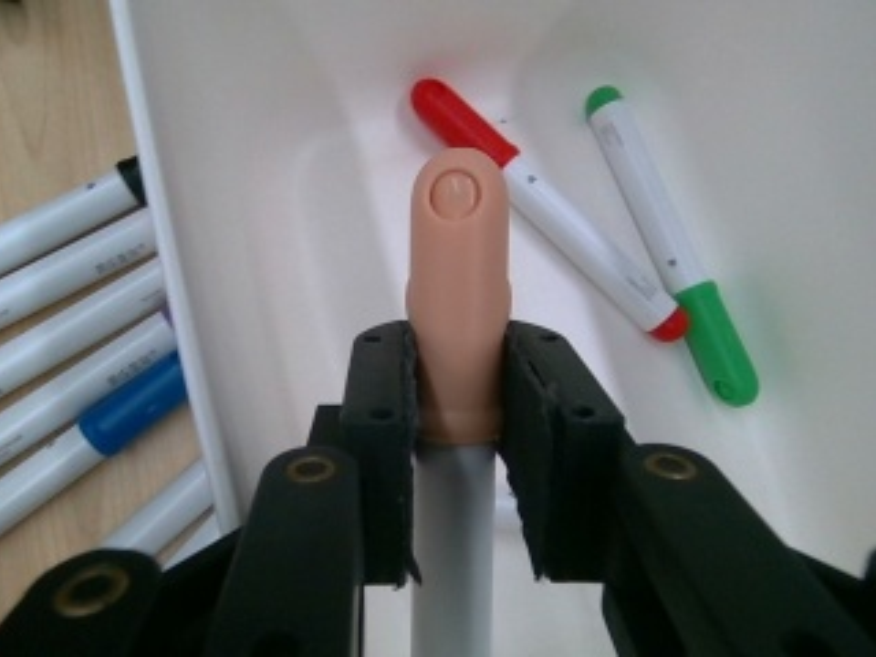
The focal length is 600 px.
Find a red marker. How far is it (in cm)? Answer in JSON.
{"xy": [540, 206], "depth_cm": 21.5}
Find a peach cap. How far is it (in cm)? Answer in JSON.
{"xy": [458, 234], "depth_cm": 9.8}
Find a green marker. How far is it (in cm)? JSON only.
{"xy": [663, 234], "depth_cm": 22.3}
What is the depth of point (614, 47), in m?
0.225
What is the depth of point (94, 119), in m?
0.229
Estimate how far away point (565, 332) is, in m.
0.223
